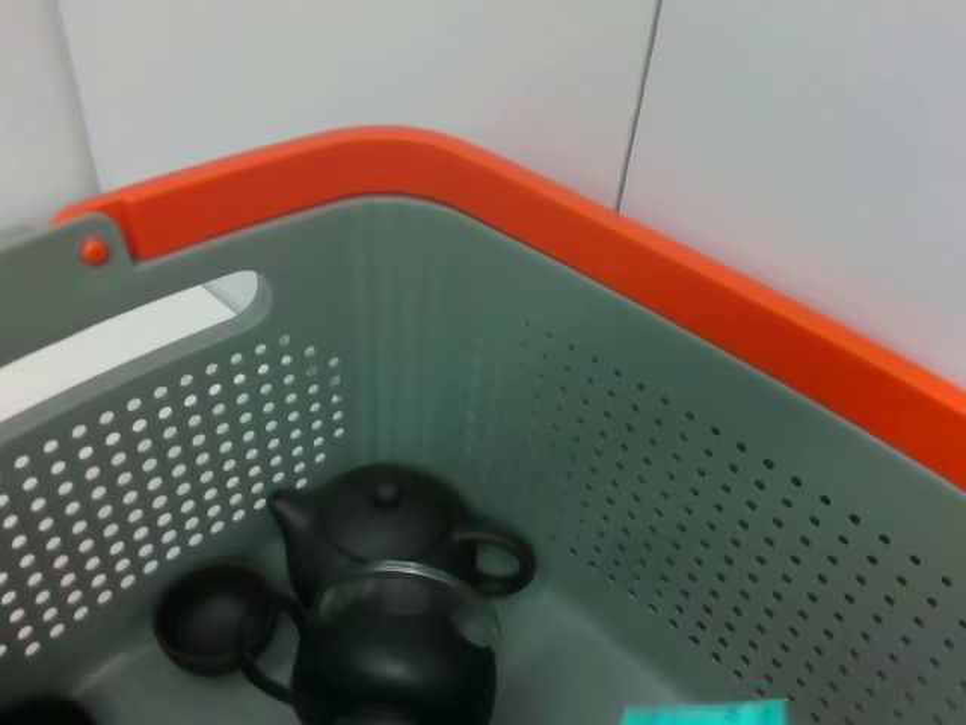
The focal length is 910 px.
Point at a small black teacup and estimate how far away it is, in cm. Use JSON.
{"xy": [216, 617], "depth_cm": 38.7}
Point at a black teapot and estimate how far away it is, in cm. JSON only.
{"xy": [396, 529], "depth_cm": 37.9}
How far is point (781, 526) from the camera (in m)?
0.31
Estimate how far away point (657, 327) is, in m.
0.31
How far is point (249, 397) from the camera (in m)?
0.37
